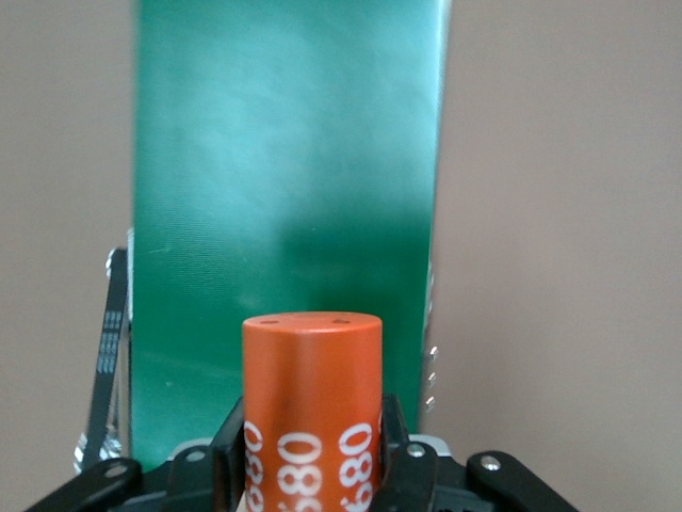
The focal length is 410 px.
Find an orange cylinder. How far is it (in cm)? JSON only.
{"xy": [311, 396], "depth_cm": 11.5}
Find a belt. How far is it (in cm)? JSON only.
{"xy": [109, 347], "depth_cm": 22.4}
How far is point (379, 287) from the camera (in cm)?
20.8
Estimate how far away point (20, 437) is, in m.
0.279
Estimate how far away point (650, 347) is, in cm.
25.8
